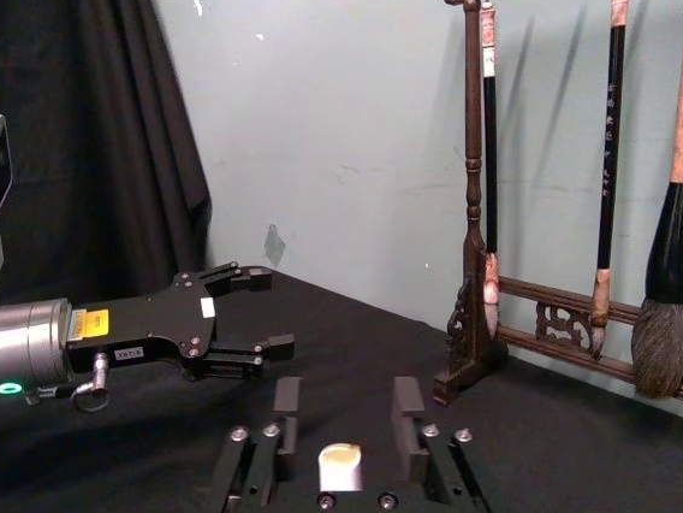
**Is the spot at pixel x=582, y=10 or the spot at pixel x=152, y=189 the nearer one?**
spot at pixel x=582, y=10

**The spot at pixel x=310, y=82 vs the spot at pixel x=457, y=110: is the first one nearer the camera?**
no

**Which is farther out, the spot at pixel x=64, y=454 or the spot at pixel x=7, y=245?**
spot at pixel x=7, y=245

